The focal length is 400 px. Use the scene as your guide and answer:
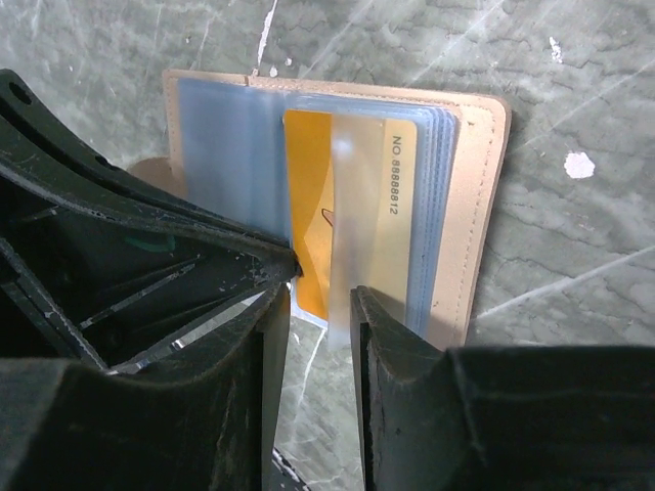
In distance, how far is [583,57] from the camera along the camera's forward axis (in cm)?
9.8

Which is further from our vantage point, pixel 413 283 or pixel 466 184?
pixel 413 283

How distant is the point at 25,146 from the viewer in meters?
0.118

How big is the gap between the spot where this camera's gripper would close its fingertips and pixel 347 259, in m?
0.013

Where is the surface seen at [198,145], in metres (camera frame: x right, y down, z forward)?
(-0.065, -0.046, 0.190)

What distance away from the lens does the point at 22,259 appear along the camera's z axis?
0.118 m

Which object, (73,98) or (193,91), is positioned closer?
(193,91)

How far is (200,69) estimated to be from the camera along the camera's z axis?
0.589 feet

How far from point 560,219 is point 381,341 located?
64 mm

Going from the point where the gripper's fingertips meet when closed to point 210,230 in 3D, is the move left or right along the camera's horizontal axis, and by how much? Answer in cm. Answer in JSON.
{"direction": "left", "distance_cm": 4.2}

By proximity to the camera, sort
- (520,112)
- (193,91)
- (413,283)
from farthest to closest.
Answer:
(193,91)
(413,283)
(520,112)

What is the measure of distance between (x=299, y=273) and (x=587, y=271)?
0.106 metres

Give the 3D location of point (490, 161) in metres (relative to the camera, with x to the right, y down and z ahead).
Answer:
(0.044, -0.023, 0.115)

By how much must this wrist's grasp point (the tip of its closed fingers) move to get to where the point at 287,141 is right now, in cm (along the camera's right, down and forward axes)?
(-1.5, -5.6, 0.5)

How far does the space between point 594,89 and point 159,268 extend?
0.469ft

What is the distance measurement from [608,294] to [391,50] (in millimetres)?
96

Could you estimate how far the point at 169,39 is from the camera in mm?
186

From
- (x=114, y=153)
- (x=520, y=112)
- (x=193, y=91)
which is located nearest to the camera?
(x=520, y=112)

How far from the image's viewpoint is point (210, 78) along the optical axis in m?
0.175

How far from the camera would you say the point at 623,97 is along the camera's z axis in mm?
95

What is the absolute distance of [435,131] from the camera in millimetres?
120

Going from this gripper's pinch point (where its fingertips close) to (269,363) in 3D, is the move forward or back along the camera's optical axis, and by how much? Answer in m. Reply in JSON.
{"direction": "back", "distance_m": 0.046}

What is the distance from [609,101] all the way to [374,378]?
3.49 inches

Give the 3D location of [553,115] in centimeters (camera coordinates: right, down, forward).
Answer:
(5.7, -3.4, 10.5)

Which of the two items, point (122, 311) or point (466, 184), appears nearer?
point (466, 184)

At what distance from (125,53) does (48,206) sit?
12.9cm

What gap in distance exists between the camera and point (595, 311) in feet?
0.373
